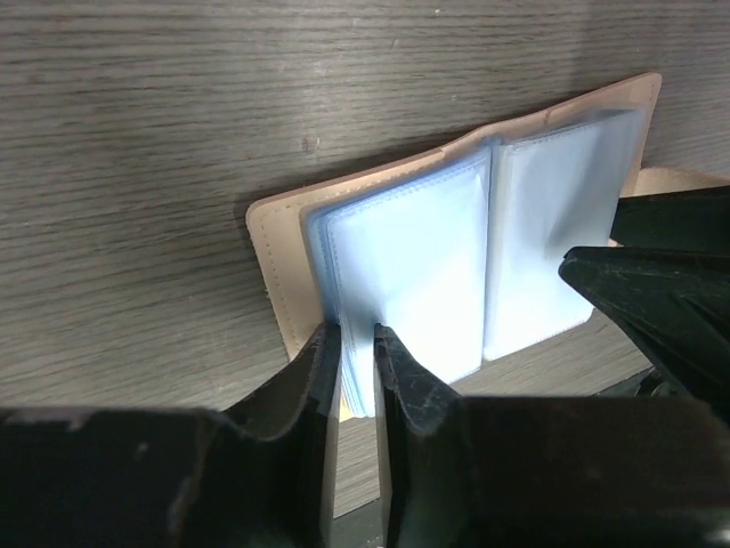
### In the direction the fingers point, how far is the card holder at <399, 251> ahead of the jaws?
Around 12 millimetres forward.

### lateral delta fingertips to the card holder at <399, 251>
Estimate: 14 millimetres right.

